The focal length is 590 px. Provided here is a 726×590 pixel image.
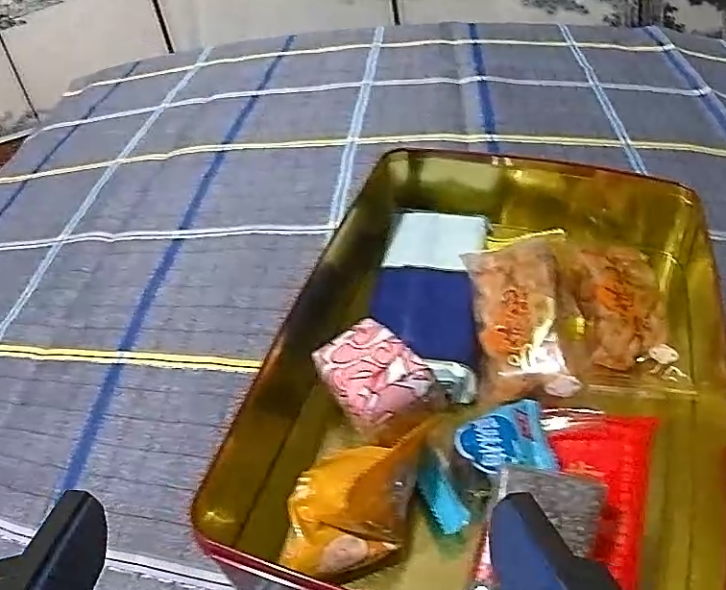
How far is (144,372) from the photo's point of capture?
290mm

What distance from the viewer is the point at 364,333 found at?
0.24m

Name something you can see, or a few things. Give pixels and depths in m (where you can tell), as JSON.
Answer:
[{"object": "light blue wrapper", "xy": [498, 443], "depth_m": 0.203}, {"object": "red pack", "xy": [614, 478]}, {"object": "yellow-orange pouch", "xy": [348, 506], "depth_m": 0.181}]

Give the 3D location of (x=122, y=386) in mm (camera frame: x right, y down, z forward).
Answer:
(-124, 46, 284)

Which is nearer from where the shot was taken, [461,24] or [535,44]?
[535,44]

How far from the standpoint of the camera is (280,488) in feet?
0.75

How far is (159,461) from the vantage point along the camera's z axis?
9.83 inches

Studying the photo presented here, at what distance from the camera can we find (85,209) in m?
0.43

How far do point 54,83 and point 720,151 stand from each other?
145.5cm

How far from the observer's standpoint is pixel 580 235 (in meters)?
0.32

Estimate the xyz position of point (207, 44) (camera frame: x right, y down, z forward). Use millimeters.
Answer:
(-324, -553, 1180)

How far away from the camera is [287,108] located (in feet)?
1.64

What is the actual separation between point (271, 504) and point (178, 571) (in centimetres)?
4.7

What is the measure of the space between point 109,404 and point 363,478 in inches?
6.30

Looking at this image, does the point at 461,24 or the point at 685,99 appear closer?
the point at 685,99

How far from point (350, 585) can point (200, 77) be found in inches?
21.88

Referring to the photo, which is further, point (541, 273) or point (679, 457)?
point (541, 273)

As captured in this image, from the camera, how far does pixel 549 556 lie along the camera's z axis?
0.08 meters
